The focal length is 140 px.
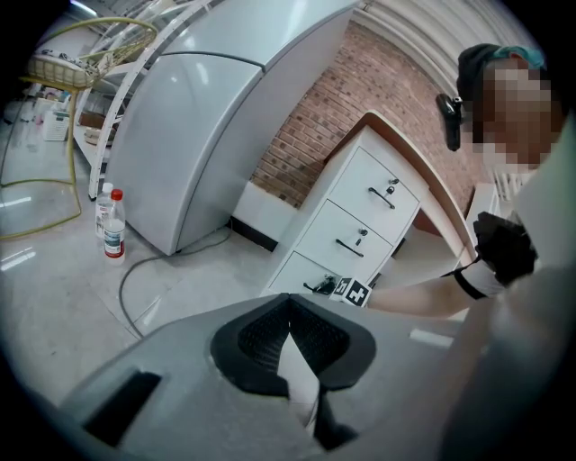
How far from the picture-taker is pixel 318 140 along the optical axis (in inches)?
32.67

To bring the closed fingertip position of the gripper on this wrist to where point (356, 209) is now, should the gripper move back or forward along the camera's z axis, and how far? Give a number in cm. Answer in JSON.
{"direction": "forward", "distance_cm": 27.8}

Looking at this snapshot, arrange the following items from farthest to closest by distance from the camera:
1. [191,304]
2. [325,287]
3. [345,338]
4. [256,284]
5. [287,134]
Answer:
1. [287,134]
2. [256,284]
3. [325,287]
4. [191,304]
5. [345,338]

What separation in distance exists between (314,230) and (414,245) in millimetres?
930

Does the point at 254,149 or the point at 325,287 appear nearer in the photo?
the point at 325,287

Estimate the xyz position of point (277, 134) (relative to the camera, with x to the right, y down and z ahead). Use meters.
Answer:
(-0.073, -0.636, 0.820)

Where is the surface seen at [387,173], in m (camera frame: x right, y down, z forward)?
(0.311, -0.173, 0.358)

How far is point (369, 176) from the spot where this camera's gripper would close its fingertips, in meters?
0.405

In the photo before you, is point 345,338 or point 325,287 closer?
point 345,338

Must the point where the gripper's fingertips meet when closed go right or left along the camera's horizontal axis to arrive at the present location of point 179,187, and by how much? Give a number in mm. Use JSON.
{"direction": "left", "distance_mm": 312}

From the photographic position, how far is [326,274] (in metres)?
0.443

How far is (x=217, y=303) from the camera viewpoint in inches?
15.28

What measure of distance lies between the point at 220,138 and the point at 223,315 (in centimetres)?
43.9

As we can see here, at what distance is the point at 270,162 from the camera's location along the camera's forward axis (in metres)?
0.868

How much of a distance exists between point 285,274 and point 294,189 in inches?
24.89

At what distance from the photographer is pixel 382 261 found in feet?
1.411

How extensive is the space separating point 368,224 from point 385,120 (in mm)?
314

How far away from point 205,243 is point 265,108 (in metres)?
0.673

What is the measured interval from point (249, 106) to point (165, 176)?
33.9 cm

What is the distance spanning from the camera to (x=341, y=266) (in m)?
0.434

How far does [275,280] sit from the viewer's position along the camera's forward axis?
1.492 feet

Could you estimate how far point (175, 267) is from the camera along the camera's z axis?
1.317ft

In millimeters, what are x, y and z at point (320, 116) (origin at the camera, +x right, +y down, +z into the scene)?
(226, -780, 785)

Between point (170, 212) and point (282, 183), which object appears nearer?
point (170, 212)

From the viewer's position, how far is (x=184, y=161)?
0.298 m

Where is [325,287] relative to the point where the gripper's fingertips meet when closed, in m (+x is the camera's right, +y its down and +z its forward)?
(0.119, 0.151, 0.329)

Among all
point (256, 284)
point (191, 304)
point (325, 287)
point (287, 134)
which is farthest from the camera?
point (287, 134)
